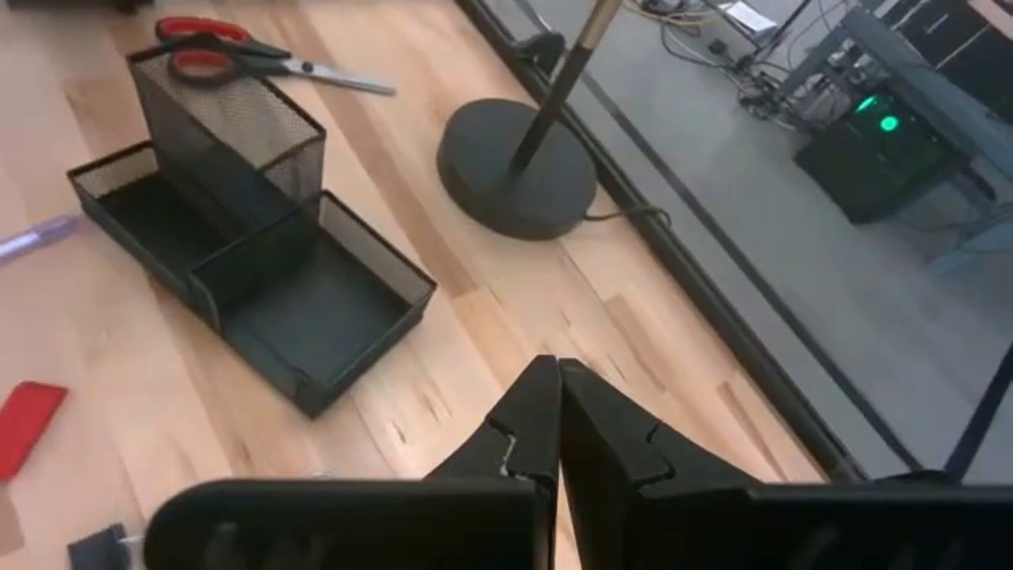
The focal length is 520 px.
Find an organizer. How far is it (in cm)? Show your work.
Position in the image: (209, 200)
Endpoints: (175, 294), (323, 135)
Apparent size = sqrt((323 - 175)^2 + (294 - 135)^2) = 217 px
Real size: about 13.2 cm
Depth = focal length * real size / apparent size = 520 * 13.2 / 217 = 31.6 cm
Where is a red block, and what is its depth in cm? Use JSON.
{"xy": [34, 402], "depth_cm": 26.6}
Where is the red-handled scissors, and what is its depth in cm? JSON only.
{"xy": [206, 68], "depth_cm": 30.7}
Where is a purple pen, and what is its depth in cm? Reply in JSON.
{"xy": [54, 228], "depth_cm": 31.5}
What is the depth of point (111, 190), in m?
0.334
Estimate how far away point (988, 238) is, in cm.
245.3
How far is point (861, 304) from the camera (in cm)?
212.4
